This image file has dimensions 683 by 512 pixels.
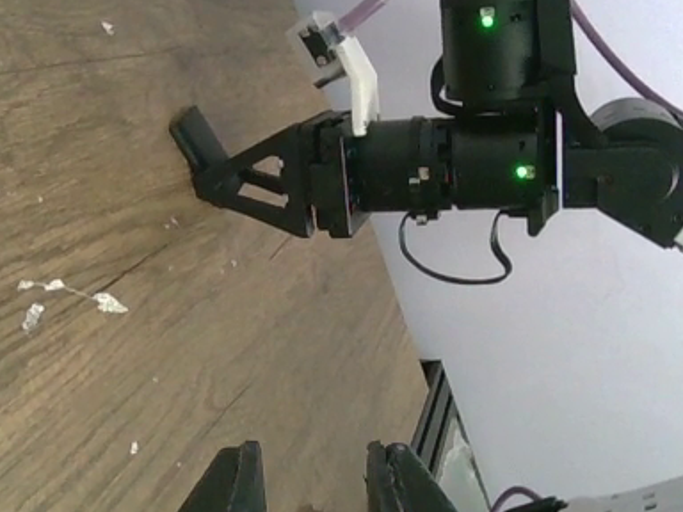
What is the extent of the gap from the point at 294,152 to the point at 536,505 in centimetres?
33.4

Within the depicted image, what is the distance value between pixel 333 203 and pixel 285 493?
195 mm

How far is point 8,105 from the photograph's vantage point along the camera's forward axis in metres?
0.311

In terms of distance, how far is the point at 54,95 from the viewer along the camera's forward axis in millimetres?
340

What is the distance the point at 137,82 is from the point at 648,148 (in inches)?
11.28

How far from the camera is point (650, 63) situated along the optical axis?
0.659 m

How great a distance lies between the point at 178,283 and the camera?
403mm

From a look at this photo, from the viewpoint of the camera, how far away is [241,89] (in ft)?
1.746

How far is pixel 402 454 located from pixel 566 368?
0.761 meters

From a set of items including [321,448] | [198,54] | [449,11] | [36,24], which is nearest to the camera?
[36,24]

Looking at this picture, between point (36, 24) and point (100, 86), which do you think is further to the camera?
point (100, 86)

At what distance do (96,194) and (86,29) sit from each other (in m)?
0.098

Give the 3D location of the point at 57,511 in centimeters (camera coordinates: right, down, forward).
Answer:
(-11.9, 10.7, 28.8)

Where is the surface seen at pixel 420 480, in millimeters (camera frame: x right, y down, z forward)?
(9, 25, 79)

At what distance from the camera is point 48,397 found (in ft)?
0.975

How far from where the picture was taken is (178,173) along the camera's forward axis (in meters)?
0.428

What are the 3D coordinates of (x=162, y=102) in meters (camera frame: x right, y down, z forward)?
(-0.112, -0.096, 0.429)

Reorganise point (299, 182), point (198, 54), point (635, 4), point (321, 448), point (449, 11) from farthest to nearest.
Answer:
point (635, 4), point (321, 448), point (198, 54), point (299, 182), point (449, 11)

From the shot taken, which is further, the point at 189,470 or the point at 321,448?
the point at 321,448

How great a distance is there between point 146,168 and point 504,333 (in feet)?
1.700

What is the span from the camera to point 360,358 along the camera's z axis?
0.624m

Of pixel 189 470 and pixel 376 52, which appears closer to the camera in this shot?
pixel 189 470

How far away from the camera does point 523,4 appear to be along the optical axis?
361 millimetres
